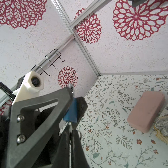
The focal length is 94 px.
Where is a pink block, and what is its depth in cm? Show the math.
Pixel: (146, 111)
Endpoints: (135, 128), (159, 91)
Apparent size = √((159 - 135)² + (128 - 91)²) = 44 px
Real size ≈ 17.0 cm
Distance from the camera = focal length × real size / apparent size = 94 × 17.0 / 44 = 36.3 cm
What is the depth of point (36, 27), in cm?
58.6
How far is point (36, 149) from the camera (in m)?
0.09
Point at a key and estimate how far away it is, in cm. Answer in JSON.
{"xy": [69, 124], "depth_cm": 9.6}
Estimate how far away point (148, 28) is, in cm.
41.0
